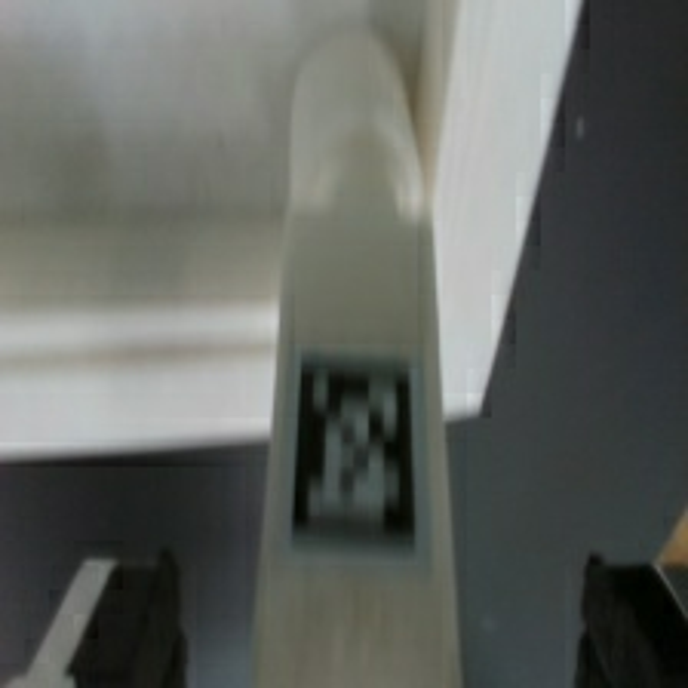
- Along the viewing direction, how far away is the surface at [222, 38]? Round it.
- 13 cm
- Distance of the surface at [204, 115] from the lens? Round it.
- 14 cm
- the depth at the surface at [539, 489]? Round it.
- 24 cm
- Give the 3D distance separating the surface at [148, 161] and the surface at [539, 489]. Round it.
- 19 cm
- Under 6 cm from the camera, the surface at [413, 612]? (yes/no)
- no
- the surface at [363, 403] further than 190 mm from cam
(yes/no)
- no
